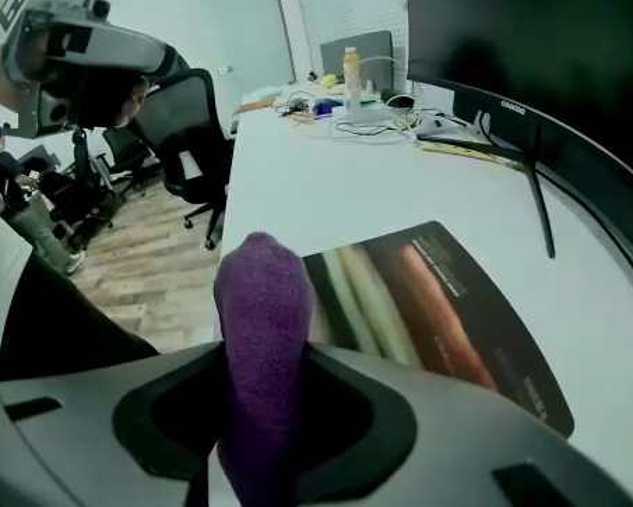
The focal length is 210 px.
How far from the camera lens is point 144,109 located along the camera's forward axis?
2.033ft

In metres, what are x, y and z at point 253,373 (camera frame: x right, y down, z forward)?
(-0.025, 0.052, 0.080)

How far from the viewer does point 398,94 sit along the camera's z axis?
0.450 metres

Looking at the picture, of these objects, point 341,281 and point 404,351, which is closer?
point 404,351

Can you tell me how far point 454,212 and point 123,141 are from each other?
3029mm

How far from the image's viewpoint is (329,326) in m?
0.165

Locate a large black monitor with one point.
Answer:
(547, 30)

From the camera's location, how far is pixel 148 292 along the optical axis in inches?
40.40

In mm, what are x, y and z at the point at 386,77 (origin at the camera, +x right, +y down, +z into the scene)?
(293, -644, 653)

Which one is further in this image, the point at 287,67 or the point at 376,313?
the point at 287,67

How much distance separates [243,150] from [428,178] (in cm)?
39.2

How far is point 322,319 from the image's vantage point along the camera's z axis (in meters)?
0.169

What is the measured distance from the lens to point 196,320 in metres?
0.926

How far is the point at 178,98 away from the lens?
2.198 ft

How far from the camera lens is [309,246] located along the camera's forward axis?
0.737ft

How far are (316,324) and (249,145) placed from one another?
46.4cm

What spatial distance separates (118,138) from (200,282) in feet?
7.501

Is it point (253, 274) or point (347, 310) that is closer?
point (253, 274)

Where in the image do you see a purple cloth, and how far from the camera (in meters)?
(266, 379), 0.081 meters
